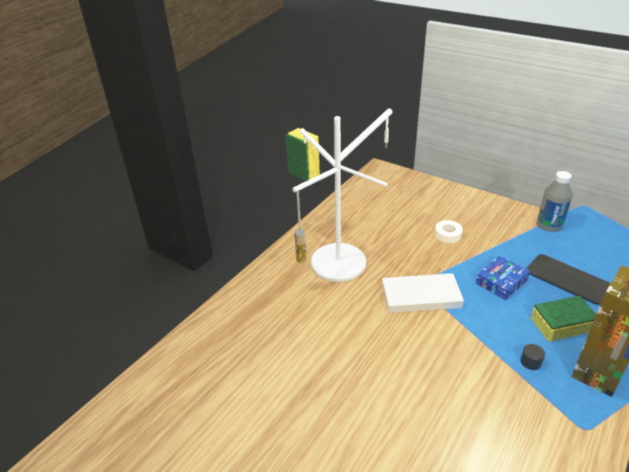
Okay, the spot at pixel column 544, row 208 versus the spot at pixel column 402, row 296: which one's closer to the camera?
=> spot at pixel column 402, row 296
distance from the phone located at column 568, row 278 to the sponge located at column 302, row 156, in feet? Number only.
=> 2.0
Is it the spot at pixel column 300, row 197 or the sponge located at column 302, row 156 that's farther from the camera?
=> spot at pixel column 300, row 197
